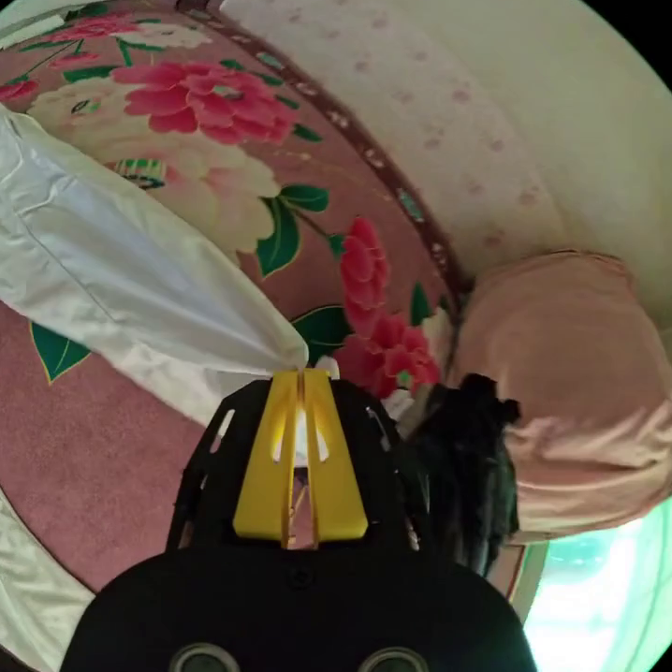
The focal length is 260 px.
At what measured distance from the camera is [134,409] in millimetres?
348

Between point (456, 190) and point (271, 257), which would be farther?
point (456, 190)

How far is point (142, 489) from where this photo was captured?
0.314 metres

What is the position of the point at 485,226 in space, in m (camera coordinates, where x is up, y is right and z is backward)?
(0.653, 0.875, -1.369)

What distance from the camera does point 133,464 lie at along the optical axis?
318 millimetres

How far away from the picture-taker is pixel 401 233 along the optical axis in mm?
1181

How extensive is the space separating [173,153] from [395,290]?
0.847 meters

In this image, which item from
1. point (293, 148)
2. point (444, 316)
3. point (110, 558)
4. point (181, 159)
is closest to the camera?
point (110, 558)

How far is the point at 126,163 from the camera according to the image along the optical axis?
42.7 centimetres

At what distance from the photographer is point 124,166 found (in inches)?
16.64

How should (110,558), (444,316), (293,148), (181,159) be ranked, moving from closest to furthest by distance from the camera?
(110,558), (181,159), (293,148), (444,316)

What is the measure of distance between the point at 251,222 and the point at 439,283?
1007mm

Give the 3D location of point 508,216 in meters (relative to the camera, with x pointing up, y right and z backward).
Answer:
(0.693, 0.984, -1.269)

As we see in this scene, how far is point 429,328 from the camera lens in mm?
1105

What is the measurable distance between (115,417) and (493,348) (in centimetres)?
129.6

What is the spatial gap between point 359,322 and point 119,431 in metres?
0.676

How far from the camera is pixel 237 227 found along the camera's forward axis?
598mm

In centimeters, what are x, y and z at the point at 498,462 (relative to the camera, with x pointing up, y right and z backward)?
(-20.6, 29.2, -38.2)

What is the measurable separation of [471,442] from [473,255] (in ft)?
4.716

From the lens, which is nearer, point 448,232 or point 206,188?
point 206,188

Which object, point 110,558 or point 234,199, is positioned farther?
point 234,199

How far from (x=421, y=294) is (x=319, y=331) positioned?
0.635 metres

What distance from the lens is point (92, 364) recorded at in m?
0.315
